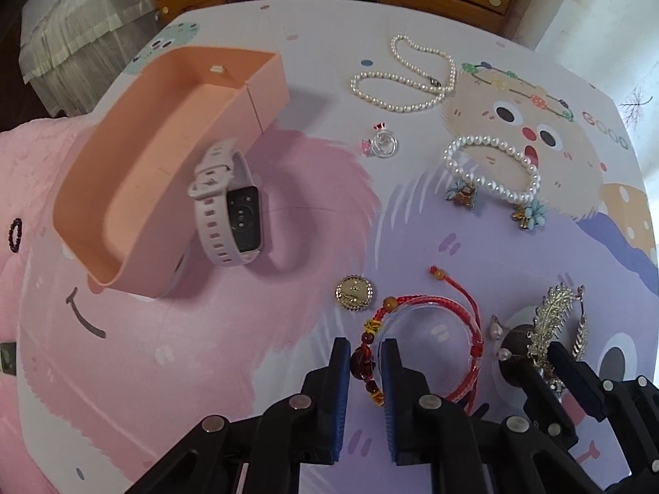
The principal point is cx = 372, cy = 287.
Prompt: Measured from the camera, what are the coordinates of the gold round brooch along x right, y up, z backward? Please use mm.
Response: (-8, -14, -159)

